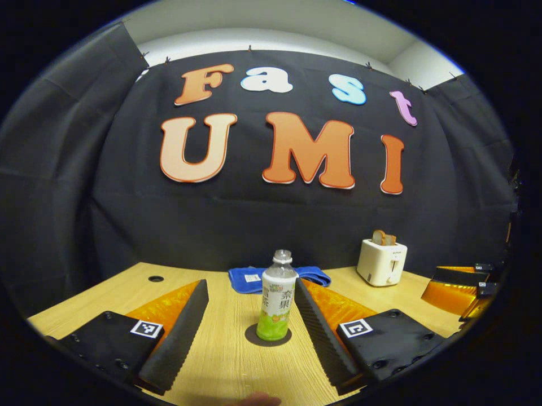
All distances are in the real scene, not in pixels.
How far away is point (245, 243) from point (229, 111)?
0.560 meters

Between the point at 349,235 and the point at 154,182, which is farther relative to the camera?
the point at 349,235

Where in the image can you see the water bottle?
(277,296)

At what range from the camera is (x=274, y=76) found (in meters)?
0.621

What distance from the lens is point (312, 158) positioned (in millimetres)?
623

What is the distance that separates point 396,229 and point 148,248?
1043 millimetres

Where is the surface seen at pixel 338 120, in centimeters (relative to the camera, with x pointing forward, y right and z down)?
(64.2, 29.0, -38.7)

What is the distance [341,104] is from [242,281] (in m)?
0.895

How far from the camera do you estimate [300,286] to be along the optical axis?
134 mm

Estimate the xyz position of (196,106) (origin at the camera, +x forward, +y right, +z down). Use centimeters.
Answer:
(57.4, -28.1, -44.1)

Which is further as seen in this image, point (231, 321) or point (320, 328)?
point (231, 321)

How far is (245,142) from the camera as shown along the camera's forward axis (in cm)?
58.7

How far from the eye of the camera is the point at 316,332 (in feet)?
0.266

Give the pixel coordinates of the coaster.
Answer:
[267, 344]

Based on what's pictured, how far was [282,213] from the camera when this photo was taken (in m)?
0.625

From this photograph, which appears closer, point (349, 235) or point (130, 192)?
point (130, 192)

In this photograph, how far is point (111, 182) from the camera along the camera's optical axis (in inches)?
19.61

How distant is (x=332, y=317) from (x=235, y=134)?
62.9 centimetres

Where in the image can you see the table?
[228, 360]

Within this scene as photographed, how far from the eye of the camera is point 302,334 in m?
0.265
